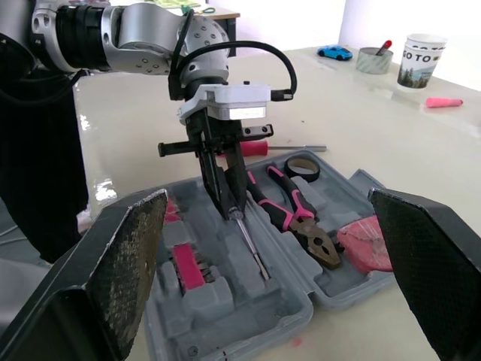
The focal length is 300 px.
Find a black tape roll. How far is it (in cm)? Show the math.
Pixel: (297, 161)
Edges: (285, 163), (320, 172)
Apparent size = sqrt((320 - 285)**2 + (172 - 163)**2) = 36 px
True size ~ 4.2 cm
Depth = focal length * true size / apparent size = 300 * 4.2 / 36 = 35.0 cm
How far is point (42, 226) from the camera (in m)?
0.875
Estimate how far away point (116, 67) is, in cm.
29.4
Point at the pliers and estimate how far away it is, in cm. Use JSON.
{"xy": [313, 237], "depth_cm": 27.2}
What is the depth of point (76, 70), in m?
0.304
